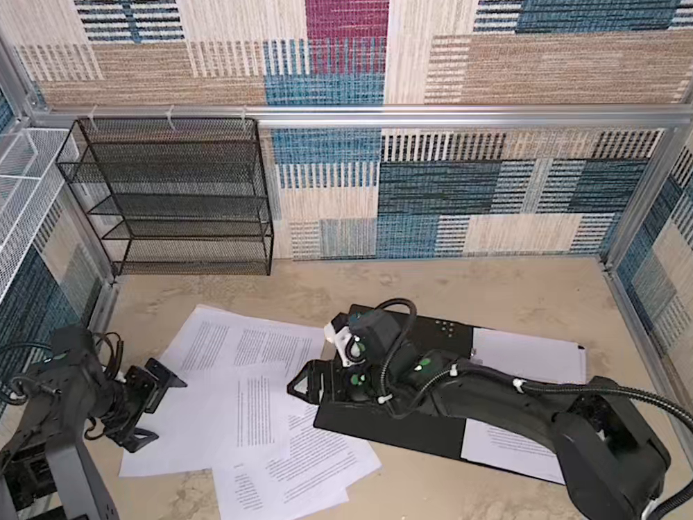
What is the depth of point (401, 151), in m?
1.059
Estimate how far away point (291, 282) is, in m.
1.209
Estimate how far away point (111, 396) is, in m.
0.752
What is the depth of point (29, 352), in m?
0.962
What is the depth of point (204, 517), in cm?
87.2
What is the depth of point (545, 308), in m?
1.142
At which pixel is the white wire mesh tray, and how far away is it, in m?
(35, 167), 0.915 m
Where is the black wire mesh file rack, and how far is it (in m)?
(164, 194), 1.123 m
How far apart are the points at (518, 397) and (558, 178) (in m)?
0.714
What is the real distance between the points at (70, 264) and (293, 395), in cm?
62.1
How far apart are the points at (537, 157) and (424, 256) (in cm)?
33.5
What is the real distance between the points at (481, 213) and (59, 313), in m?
0.921
